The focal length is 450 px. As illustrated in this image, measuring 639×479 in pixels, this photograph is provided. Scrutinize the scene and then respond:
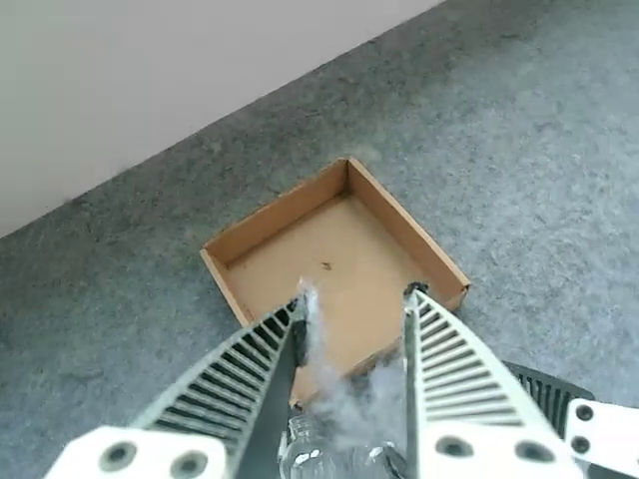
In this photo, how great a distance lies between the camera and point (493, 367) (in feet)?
0.31

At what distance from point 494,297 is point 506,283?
0.02 m

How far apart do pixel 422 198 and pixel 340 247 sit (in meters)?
0.09

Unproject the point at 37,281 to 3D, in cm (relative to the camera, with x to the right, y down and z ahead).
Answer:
(-26.6, 4.0, 42.6)

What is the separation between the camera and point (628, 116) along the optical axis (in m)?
0.42

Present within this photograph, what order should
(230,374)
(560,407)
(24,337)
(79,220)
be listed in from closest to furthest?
(230,374) → (560,407) → (24,337) → (79,220)

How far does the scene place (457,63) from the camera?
487 mm

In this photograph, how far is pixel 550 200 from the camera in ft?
1.29

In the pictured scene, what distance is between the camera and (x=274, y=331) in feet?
0.39

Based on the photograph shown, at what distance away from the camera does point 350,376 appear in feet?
1.04

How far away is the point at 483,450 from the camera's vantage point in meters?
0.07

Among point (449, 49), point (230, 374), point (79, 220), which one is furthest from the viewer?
point (449, 49)

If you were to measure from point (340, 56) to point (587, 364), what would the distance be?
1.290ft

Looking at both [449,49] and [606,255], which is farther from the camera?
[449,49]

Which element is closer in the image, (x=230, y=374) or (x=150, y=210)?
(x=230, y=374)

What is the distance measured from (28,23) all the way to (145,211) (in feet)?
0.59

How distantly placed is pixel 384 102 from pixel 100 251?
0.32 m

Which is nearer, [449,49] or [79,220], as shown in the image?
[79,220]

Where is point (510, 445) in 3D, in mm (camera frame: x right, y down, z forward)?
(31, 33, 73)

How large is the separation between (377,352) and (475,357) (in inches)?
8.66

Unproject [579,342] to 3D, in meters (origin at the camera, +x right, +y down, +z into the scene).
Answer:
(0.193, 0.077, 0.335)

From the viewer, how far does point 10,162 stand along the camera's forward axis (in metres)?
0.41

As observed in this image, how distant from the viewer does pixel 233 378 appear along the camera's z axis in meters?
0.10
